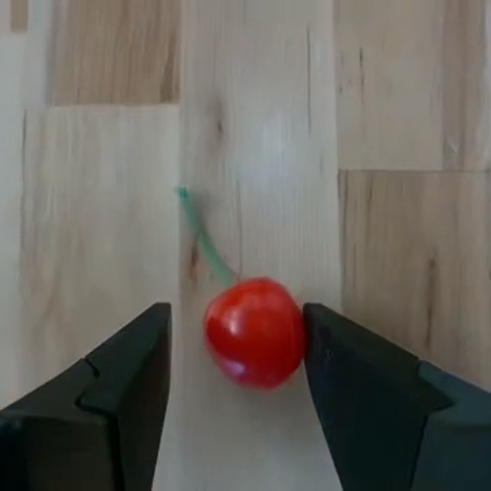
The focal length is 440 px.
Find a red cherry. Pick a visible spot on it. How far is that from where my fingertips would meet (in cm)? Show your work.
Where the fingertips would meet: pixel (246, 326), depth: about 11.0 cm
Red cherry: pixel (253, 332), depth: about 10.2 cm
Ahead = object depth - fingertip depth = 10.2 - 11.0 = -0.8 cm
Right of the fingertips: about 0.1 cm
Down from the fingertips: about 0.0 cm
Total distance = sqrt(ahead^2 + right^2 + down^2) = sqrt((-0.8)^2 + 0.1^2 + 0.0^2) = 0.8 cm
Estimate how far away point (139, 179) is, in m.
0.12
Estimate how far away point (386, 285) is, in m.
0.12
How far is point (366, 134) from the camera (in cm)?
12.3
